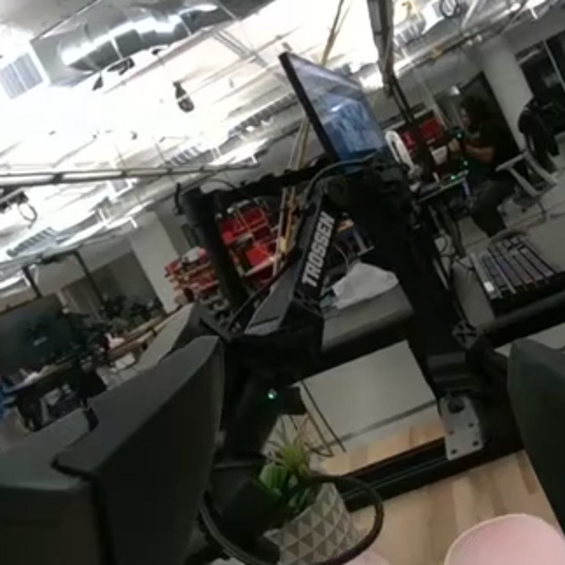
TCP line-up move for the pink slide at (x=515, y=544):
10.5 cm right; 21.1 cm down.
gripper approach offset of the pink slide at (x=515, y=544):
15.5 cm.
